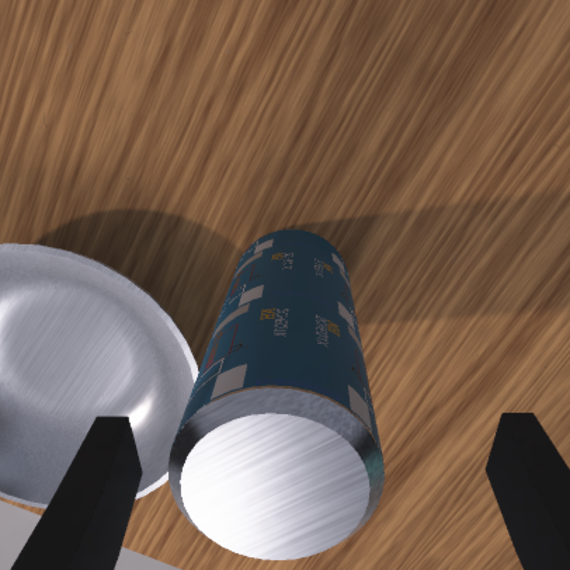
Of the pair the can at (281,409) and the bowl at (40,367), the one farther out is the bowl.
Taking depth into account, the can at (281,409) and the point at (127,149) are 0.157 m apart.
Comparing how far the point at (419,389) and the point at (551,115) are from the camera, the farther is the point at (419,389).
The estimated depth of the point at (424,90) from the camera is 0.214 m.
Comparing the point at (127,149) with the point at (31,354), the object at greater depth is the point at (31,354).
